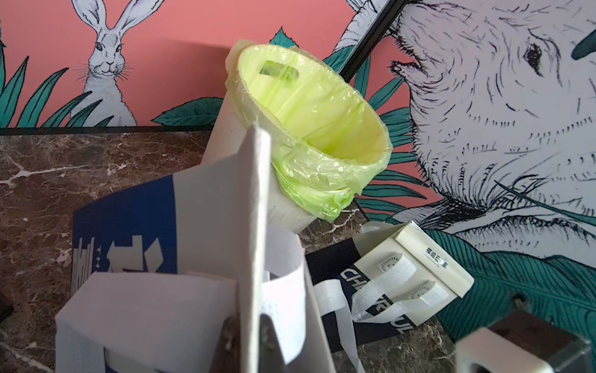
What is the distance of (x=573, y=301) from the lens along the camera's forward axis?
0.703 m

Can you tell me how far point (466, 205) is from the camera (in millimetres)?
801

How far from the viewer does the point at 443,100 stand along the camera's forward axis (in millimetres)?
803

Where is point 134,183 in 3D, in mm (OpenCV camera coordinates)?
(-320, -4, 552)

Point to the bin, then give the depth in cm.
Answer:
(223,137), 44.5 cm

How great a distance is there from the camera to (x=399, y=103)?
87.5 centimetres

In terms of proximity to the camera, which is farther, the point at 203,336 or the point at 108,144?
the point at 108,144

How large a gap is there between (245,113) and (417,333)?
602mm

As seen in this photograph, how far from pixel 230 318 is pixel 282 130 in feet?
0.972

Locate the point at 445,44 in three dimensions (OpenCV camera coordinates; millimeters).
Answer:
(340, -320, 780)

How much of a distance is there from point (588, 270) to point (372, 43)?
63.6cm

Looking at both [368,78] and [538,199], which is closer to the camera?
[538,199]

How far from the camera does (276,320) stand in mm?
105

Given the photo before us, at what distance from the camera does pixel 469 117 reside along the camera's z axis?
2.531 ft

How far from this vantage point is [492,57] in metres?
0.725

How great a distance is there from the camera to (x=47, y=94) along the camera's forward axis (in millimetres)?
484

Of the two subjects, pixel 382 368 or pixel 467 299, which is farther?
pixel 467 299

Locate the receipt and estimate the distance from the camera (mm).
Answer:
(253, 223), 77 mm

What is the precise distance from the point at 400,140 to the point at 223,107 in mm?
577
